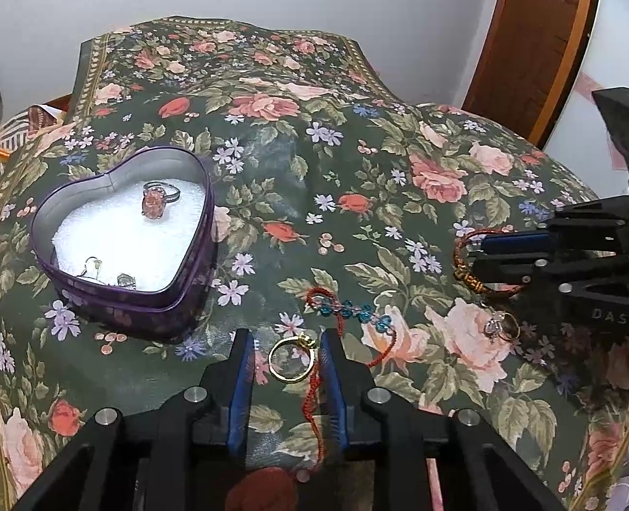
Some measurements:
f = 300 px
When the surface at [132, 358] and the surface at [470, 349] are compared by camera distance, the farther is the surface at [470, 349].
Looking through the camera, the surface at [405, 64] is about 162 centimetres away.
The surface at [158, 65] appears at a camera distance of 46 centimetres.
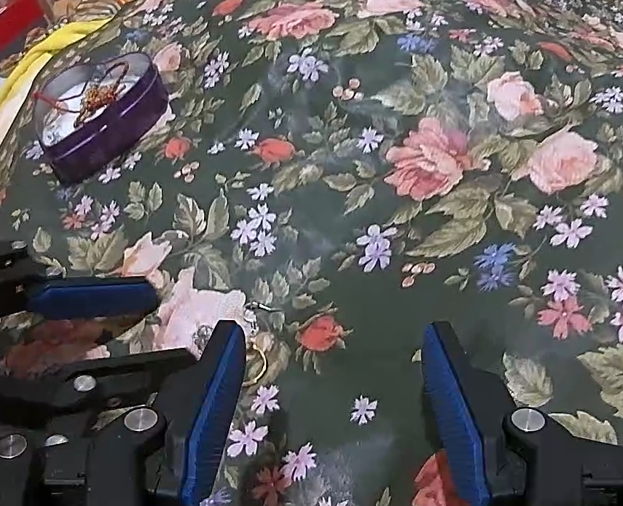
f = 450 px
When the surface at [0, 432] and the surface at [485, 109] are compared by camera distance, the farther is the surface at [485, 109].
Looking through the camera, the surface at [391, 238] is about 21 centimetres away.
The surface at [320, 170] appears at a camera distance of 24 centimetres.
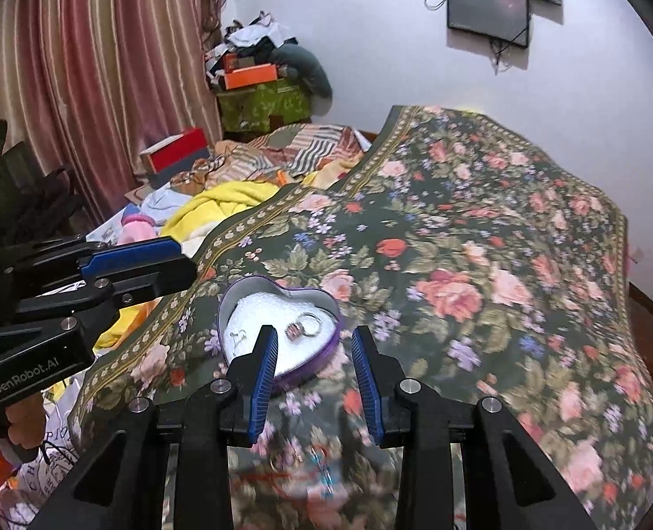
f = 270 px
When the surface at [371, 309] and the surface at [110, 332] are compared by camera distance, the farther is the surface at [110, 332].
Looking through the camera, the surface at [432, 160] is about 54 centimetres away.
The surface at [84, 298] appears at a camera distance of 7 centimetres.
